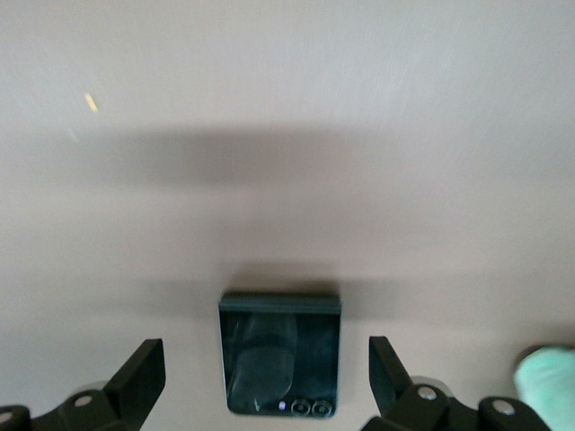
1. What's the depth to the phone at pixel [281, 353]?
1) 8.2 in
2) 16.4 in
1) 8.2 in
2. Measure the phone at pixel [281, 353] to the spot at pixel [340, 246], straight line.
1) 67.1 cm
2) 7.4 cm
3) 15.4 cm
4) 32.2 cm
2) 7.4 cm
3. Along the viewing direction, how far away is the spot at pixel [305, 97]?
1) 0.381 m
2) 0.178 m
2) 0.178 m
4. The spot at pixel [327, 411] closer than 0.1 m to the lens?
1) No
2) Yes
1) No
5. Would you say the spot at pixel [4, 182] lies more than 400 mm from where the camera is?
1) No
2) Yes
1) No
